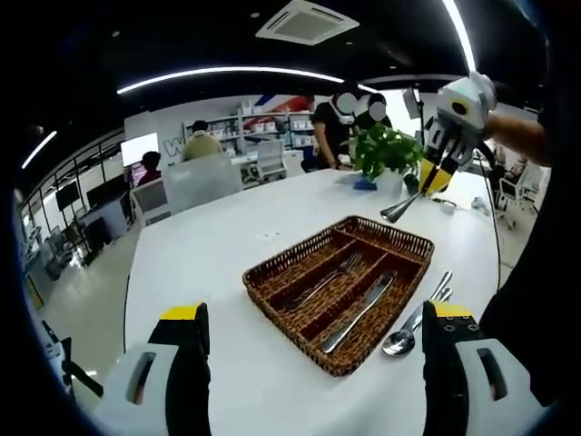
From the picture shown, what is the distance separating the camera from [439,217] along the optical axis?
58.4 cm

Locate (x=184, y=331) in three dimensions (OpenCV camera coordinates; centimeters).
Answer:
(-5.8, 5.1, 6.6)

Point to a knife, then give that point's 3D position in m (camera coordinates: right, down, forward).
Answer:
[372,296], at (0.118, 0.134, 0.320)

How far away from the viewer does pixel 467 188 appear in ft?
2.913

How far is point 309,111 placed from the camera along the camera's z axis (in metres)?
4.562

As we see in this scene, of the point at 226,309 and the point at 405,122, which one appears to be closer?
the point at 226,309

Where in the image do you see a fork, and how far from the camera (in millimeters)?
(322, 280), 375 millimeters

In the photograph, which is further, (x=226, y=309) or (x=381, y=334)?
(x=226, y=309)

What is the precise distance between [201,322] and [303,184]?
1.004 meters

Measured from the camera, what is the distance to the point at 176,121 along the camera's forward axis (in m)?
3.035

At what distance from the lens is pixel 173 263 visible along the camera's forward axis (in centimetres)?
45.0

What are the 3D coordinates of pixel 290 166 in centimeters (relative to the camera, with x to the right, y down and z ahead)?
(-28.0, -87.1, 286.5)

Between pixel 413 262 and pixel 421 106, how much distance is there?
2034 mm

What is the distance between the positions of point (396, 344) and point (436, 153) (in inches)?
11.09

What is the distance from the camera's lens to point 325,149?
140.0cm

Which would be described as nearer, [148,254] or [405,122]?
[148,254]

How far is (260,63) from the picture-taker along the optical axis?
2690mm

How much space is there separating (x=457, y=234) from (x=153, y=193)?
2.183 metres

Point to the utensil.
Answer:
(399,206)

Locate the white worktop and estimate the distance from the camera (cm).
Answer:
(209, 263), 44.9 cm

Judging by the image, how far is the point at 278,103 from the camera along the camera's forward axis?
409.3cm
